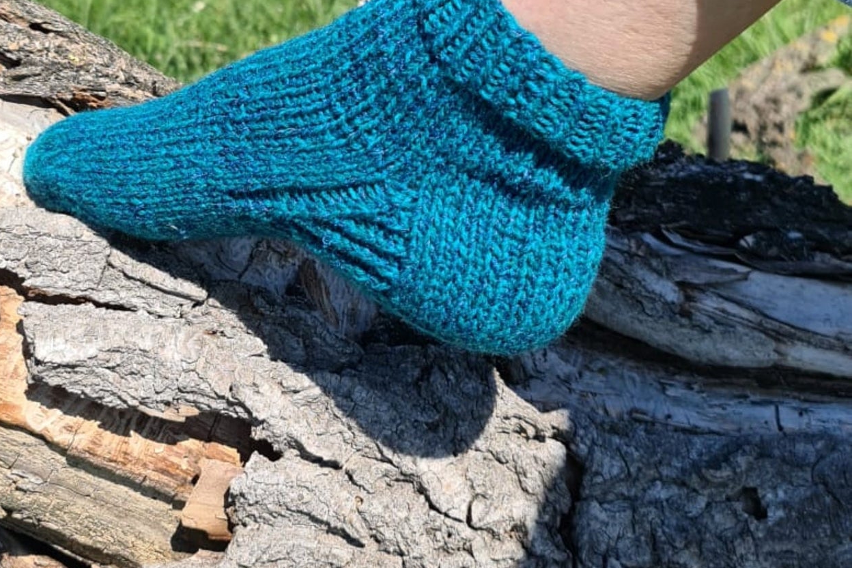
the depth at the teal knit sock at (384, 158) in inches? 27.8
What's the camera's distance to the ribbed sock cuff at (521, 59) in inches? 25.3
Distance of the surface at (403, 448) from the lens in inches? 28.5
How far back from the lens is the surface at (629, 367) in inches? 30.8
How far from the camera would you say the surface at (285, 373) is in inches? 28.5
